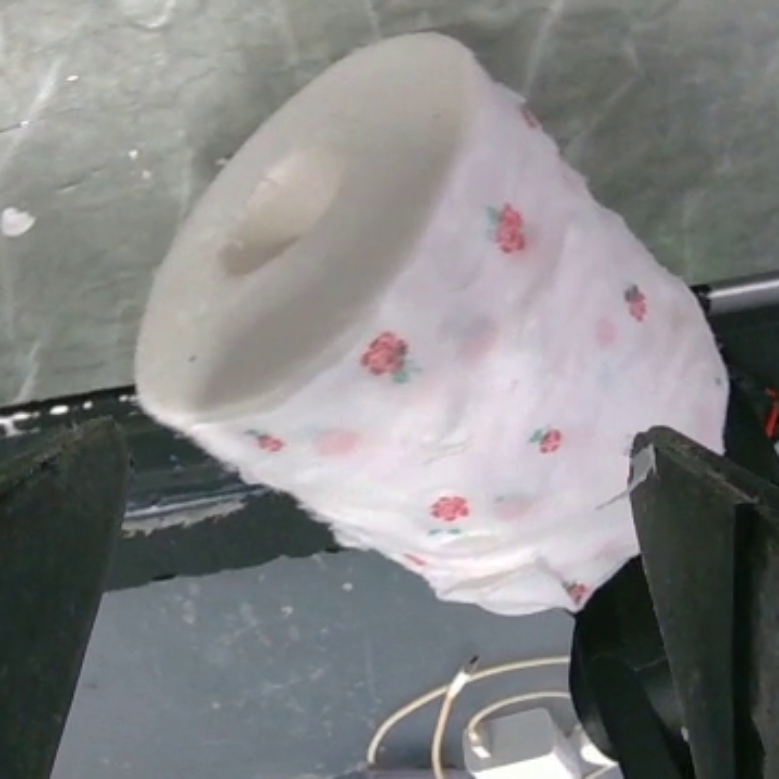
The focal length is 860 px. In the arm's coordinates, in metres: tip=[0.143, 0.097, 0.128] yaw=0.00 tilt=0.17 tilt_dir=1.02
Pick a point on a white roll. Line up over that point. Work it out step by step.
White roll: pixel (406, 324)
Spot straight below the gripper: (363, 107)
Error right in the image ≈ 0.003 m
Error up in the image ≈ 0.009 m, ignoring height (the point only appears below the landing spot because of the viewpoint)
Image right, in the arm's axes = (cos(yaw), sin(yaw)) = (cos(0.00), sin(0.00)) = (1.000, 0.000)
Image up, in the arm's axes = (-sin(yaw), cos(yaw)) = (0.000, 1.000)
Move = error right × image right + error up × image up = 0.003 × (1.000, 0.000) + 0.009 × (0.000, 1.000) = (0.003, 0.009) m
Target = tip + move = (0.143, 0.097) + (0.003, 0.009) = (0.146, 0.106) m
Distance to move = √(0.003² + 0.009²) = 0.009 m
Lined up before the move (within 0.02 m)? 0.009 < 0.02, so yes
